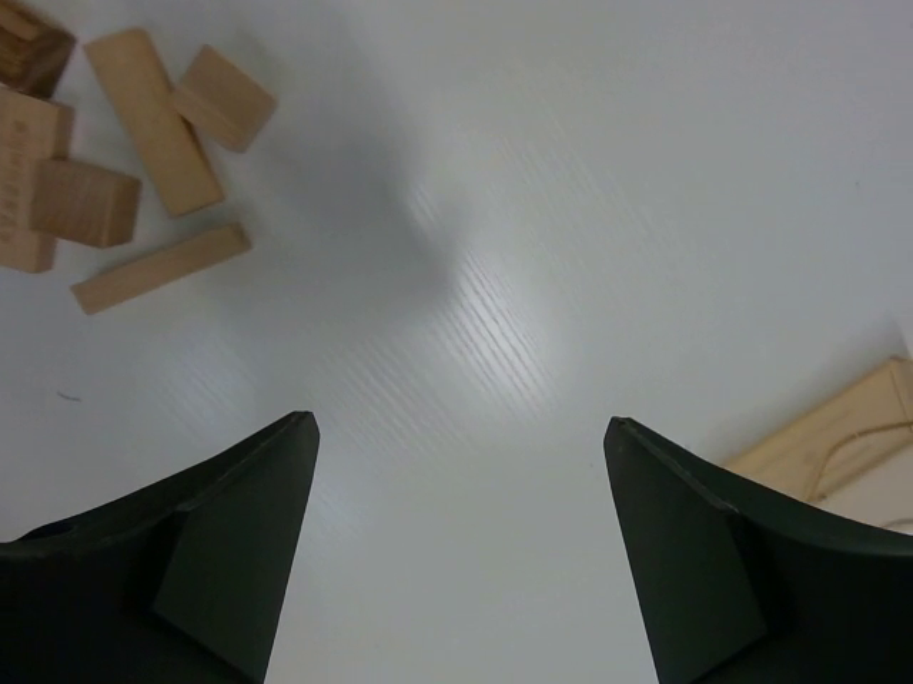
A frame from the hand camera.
Of the two sideways gaps around the chunky block at (87,203), is the gap to the left border the larger one?
no
If the gripper pushed the narrow block at (124,60) sideways away from itself, which way would the narrow block at (124,60) slide, right or left, from the camera's view?
left
Which of the gripper's sides, right or left, faces away from the chunky block at (87,203) from the wrist camera's view?
right
In photo terms, if a rope tied to the narrow block at (124,60) is pulled rightwards, does the narrow block at (124,60) move toward the centre or away from the centre?
toward the centre
